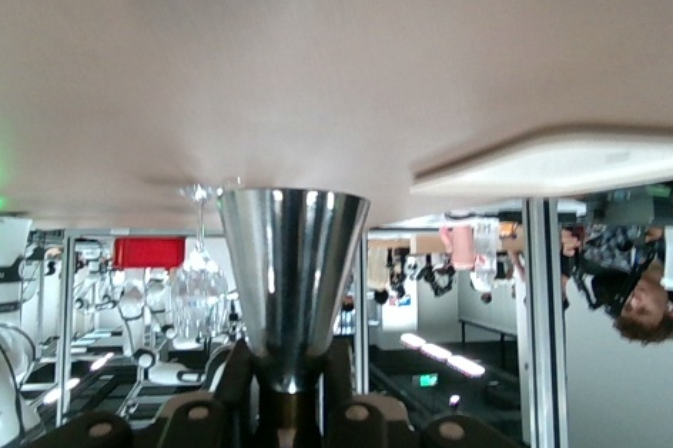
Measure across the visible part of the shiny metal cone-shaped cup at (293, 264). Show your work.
Actual size ≈ 4.9 cm
Endpoints: (293, 190), (293, 393)
Size in pixels = 393 − 190 = 203 px
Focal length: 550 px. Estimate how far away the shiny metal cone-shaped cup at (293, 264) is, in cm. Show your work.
Distance = focal length × actual size ÷ size in pixels = 550 × 4.9 ÷ 203 = 13.3 cm
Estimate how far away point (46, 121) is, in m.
0.37
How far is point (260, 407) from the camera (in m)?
0.14
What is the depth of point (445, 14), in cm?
21.1
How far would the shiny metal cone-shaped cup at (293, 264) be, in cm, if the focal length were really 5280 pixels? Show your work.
Distance = focal length × actual size ÷ size in pixels = 5280 × 4.9 ÷ 203 = 127.4 cm
